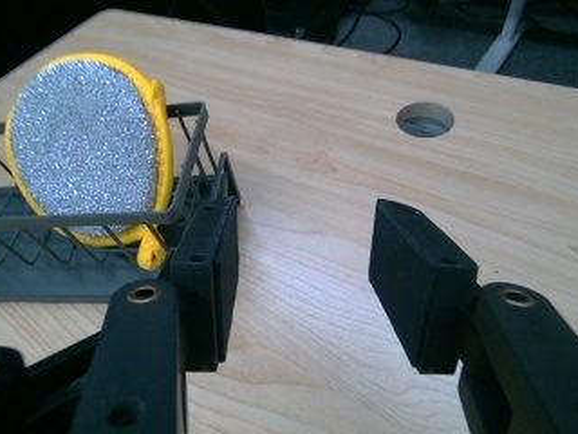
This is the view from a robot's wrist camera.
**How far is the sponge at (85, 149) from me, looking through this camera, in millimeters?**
234 millimeters

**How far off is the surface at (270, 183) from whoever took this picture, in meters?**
0.337 meters

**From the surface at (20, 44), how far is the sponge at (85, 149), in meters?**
0.642 meters

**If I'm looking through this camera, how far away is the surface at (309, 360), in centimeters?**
24.1 centimeters

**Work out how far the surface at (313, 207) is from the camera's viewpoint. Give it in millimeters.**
315 millimeters

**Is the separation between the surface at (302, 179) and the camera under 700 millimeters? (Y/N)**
Y

